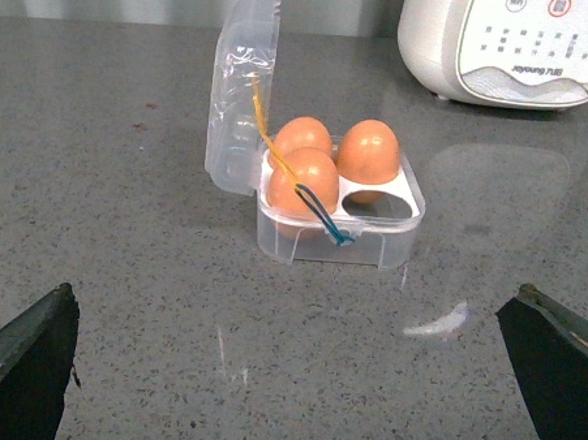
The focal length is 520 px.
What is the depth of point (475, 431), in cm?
22.7
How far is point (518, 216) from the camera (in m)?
0.38
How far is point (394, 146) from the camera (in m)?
0.34
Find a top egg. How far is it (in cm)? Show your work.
Location: (369, 150)
Edge pixels: (338, 152), (399, 152)
Size in pixels = 399 - 338 = 61 px
Physical size ≈ 3.9 cm
Depth = focal length · physical size / size in pixels = 520 · 3.9 / 61 = 33.2 cm
